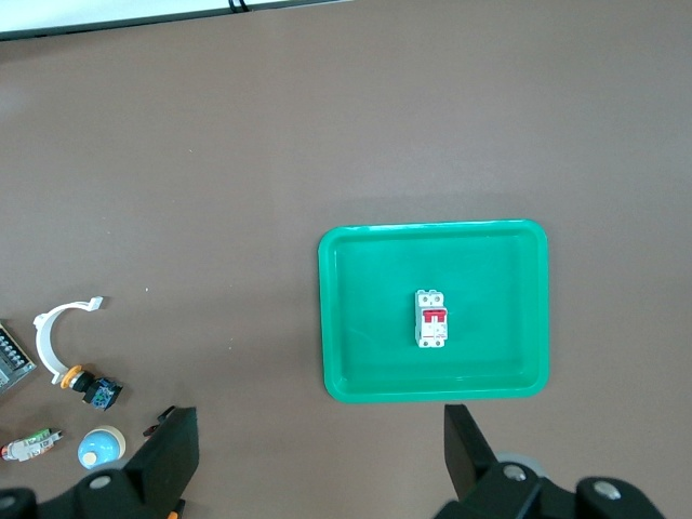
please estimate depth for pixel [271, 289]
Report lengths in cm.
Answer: 64.0 cm
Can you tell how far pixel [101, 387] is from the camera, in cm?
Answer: 63.0 cm
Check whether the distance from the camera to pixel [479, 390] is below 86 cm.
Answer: yep
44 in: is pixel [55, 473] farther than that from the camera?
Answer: nope
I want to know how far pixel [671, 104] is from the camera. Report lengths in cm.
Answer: 60.2 cm
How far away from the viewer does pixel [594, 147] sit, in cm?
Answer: 61.0 cm
